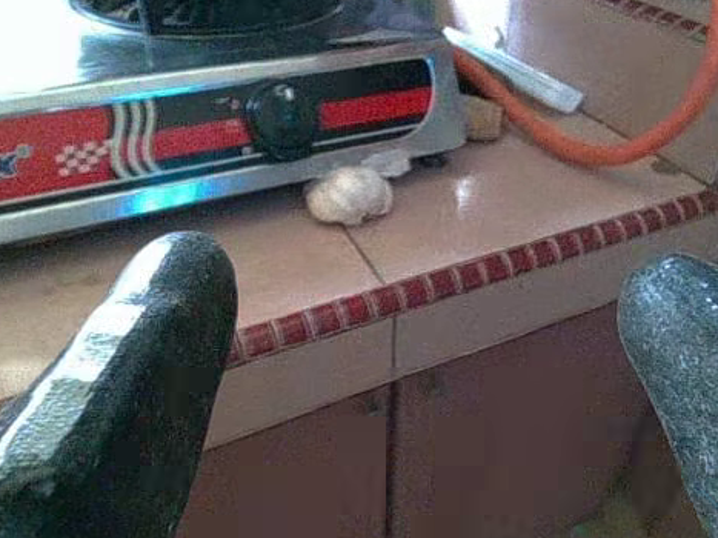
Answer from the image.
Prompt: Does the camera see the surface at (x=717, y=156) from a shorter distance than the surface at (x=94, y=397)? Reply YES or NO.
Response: NO

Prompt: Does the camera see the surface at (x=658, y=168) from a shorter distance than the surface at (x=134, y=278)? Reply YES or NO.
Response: NO

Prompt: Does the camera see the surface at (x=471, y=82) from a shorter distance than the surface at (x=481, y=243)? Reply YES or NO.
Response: NO

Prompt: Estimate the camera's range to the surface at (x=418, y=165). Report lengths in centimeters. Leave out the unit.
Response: 46.4

